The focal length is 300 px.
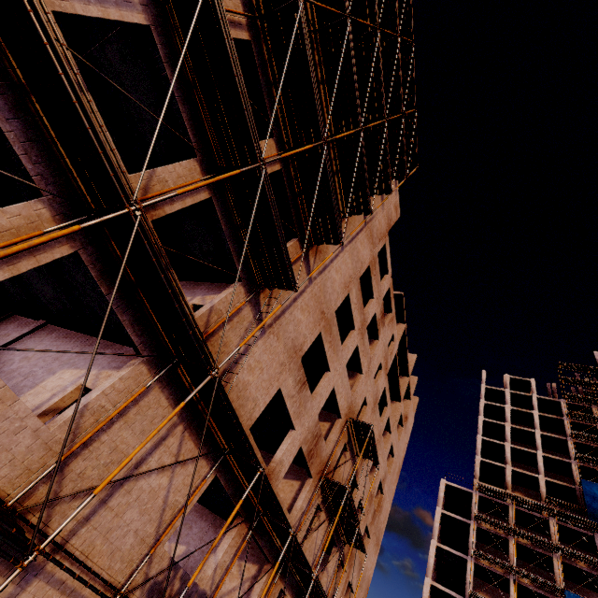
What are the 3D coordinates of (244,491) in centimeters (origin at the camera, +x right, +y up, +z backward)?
(-198, -697, -1085)

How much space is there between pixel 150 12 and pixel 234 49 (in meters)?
2.16

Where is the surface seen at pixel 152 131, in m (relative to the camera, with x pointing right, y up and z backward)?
(-4.59, 5.27, -9.39)

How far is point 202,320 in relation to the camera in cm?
900

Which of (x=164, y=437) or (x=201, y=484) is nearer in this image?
(x=164, y=437)

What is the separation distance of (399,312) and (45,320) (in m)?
29.1

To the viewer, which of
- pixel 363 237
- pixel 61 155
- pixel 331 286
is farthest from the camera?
pixel 363 237

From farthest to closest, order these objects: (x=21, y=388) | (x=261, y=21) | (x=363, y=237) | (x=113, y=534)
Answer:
(x=363, y=237) > (x=261, y=21) > (x=21, y=388) > (x=113, y=534)

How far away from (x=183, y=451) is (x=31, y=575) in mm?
3570

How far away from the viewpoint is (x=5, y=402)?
17.7 ft

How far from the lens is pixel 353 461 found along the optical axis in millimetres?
21203

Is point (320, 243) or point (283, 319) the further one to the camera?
point (320, 243)

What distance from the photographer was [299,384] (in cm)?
1410

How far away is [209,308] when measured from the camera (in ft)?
30.2

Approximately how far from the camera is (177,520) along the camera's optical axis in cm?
842

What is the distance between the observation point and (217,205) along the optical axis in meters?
9.17

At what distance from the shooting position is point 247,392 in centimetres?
1097

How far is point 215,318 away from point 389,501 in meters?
32.4

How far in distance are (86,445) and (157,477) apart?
2388 millimetres

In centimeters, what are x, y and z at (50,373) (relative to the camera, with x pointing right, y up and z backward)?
(-725, -217, -874)

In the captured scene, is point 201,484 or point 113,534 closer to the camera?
point 113,534

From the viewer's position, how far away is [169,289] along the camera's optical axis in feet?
19.9

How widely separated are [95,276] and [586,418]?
68997mm
